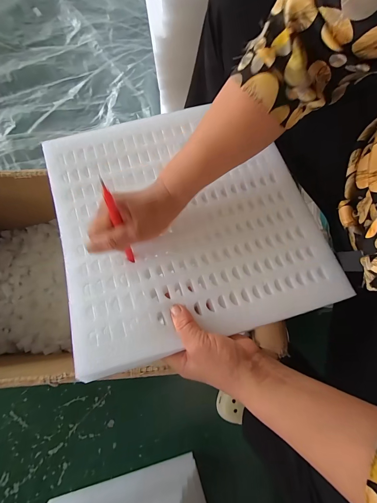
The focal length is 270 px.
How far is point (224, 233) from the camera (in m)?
0.346
